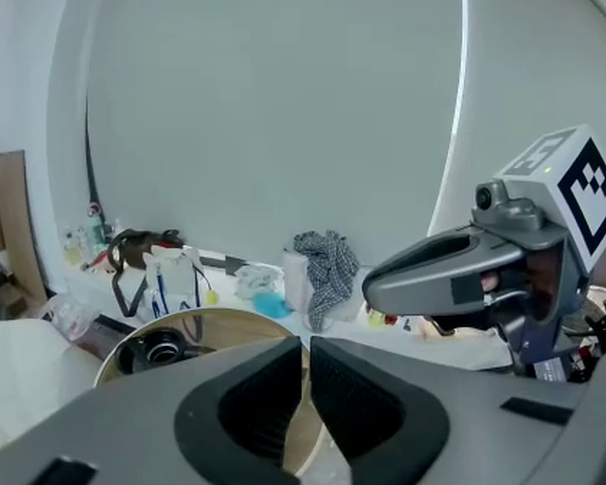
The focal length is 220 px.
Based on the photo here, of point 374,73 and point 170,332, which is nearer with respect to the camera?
point 170,332

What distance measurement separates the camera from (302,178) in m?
0.781

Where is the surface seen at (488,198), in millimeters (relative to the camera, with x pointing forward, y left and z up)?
(137, -146, 33)

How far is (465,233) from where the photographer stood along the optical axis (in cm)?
15.3

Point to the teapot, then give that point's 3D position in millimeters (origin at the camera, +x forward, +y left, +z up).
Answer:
(154, 350), at (345, 281, -210)

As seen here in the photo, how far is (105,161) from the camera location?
847 millimetres

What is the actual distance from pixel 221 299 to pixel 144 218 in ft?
1.914

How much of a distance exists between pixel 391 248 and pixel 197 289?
797 millimetres

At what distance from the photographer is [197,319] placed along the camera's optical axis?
2.614 feet

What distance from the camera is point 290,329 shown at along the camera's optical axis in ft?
2.670

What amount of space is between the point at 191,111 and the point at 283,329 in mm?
901

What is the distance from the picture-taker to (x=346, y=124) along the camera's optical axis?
0.681 m

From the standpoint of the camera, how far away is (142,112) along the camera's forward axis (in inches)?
28.95

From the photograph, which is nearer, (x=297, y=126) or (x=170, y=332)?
(x=170, y=332)

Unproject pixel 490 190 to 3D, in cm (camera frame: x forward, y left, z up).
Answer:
(13.5, -14.6, 3.9)

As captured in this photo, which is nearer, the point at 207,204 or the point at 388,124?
the point at 388,124

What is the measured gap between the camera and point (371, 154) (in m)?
0.712

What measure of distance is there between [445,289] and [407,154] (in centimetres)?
73.1
